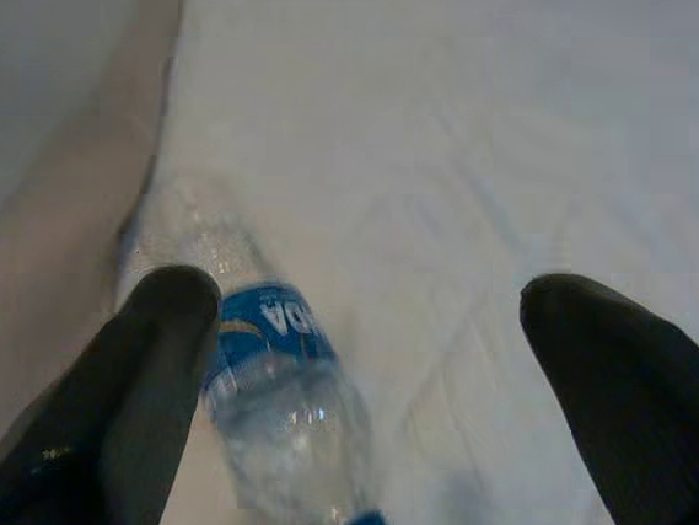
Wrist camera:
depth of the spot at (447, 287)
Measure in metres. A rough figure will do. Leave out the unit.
0.28
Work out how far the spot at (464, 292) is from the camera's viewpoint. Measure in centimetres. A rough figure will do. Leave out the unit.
27
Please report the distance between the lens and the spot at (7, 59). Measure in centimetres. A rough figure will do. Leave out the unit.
26
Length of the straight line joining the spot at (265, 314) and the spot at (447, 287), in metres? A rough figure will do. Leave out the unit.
0.11
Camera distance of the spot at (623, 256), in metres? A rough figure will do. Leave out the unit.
0.28
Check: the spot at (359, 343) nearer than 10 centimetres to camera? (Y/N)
N
